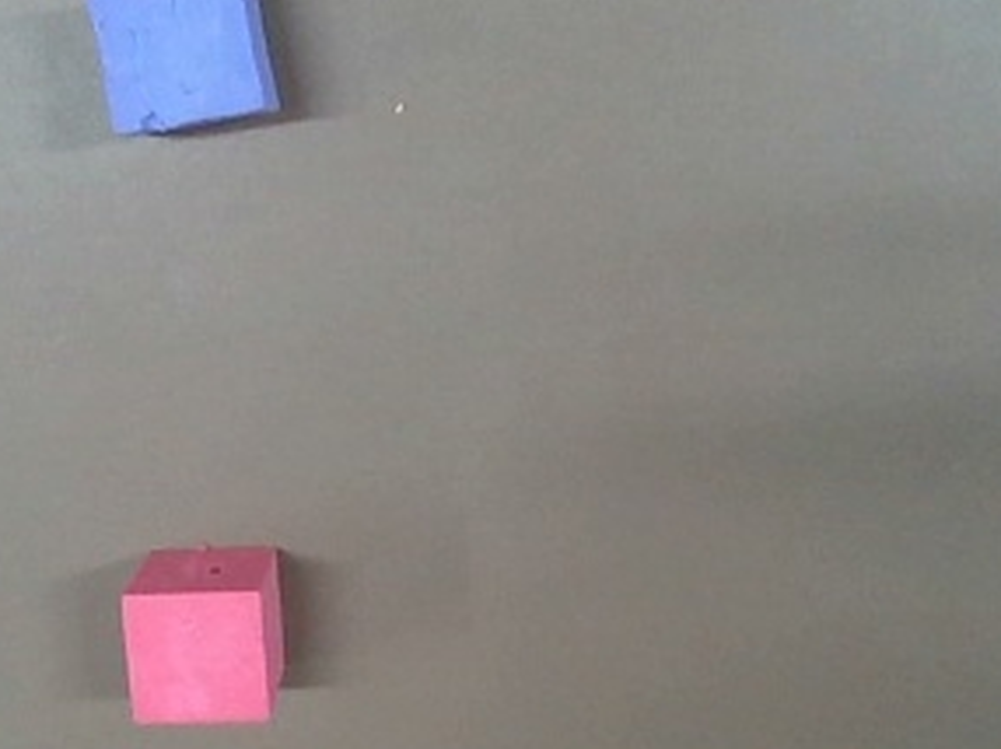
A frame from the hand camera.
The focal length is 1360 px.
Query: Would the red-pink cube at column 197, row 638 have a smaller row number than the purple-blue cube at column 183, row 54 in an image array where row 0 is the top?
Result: no
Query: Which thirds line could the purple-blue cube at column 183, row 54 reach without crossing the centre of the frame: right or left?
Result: left
